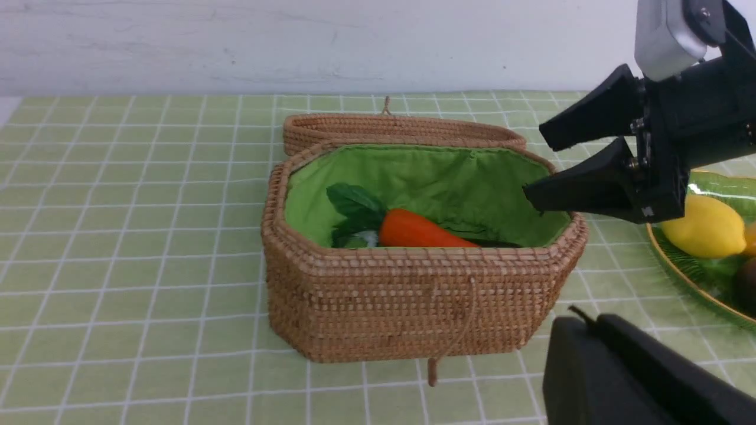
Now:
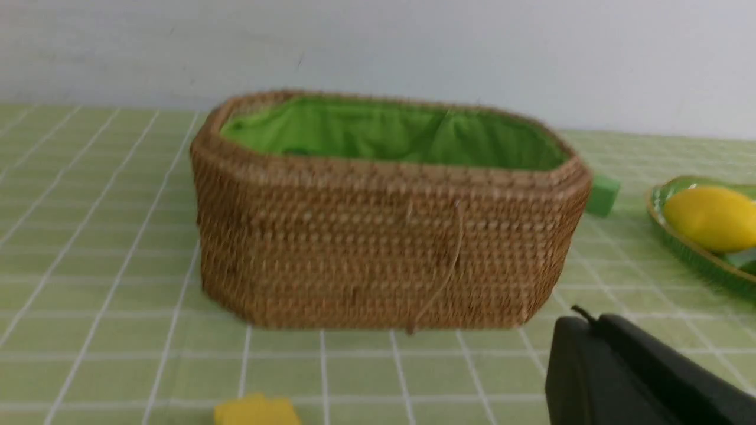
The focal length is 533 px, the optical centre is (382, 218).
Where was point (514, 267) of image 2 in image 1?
[515, 316]
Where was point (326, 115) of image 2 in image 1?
[365, 157]
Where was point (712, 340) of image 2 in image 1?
hidden
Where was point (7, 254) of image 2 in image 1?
[114, 295]
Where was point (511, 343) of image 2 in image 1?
[510, 366]
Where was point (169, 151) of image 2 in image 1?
[220, 157]
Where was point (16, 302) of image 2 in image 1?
[132, 346]
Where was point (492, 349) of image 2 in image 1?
[494, 373]
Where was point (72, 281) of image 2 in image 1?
[170, 320]
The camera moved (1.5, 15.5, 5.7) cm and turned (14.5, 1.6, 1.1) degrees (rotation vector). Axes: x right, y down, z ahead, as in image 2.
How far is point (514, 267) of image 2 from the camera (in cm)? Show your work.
In image 1: (515, 316)
Lens distortion: small
Without the rotation = (515, 316) rotated by (-14.5, -1.6, -1.1) degrees = (513, 462)
Parallax in y = 462 - 267 = 195 px
Pixels from centre = 462 - 218 = 244 px
Depth = (focal length * move down - pixels from centre * move ahead) / parallax = (533 * 15.5 - 244 * 5.7) / 195 = (8261.5 - 1390.8) / 195 = 6870.7 / 195 = 35.2 cm
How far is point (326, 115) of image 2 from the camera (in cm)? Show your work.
In image 1: (365, 157)
Lens distortion: small
Without the rotation = (365, 157) rotated by (-14.5, -1.6, -1.1) degrees = (350, 293)
Parallax in y = 293 - 115 = 178 px
Pixels from centre = 293 - 218 = 75 px
Depth = (focal length * move down - pixels from centre * move ahead) / parallax = (533 * 15.5 - 75 * 5.7) / 178 = (8261.5 - 427.5) / 178 = 7834 / 178 = 44.0 cm
